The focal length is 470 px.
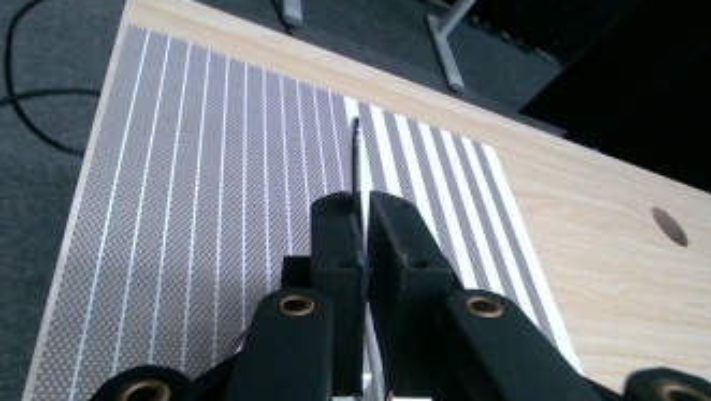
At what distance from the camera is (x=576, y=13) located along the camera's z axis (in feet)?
8.28

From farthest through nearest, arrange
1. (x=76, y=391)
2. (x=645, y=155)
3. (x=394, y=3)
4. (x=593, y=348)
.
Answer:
(x=394, y=3) > (x=645, y=155) > (x=593, y=348) > (x=76, y=391)

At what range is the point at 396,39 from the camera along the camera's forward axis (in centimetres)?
194.9

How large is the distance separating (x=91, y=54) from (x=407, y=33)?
1.34m

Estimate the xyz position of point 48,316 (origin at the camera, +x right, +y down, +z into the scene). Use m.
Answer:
(-0.117, 0.044, 0.168)

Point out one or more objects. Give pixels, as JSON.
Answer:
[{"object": "handle", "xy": [355, 161]}]

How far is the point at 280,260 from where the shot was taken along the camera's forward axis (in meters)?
0.24

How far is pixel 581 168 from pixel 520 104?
72.27 inches

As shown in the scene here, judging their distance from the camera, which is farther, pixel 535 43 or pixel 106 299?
pixel 535 43

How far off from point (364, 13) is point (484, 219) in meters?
1.78

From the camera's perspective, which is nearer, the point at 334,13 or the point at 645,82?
the point at 645,82

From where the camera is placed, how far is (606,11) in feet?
8.27

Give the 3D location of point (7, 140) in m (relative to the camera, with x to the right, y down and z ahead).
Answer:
(-0.685, -0.119, 0.860)

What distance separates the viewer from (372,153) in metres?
0.33

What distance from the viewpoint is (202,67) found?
289mm

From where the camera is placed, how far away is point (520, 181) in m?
0.41

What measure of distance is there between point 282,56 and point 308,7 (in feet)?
5.07

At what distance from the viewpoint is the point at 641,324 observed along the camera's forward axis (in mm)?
378
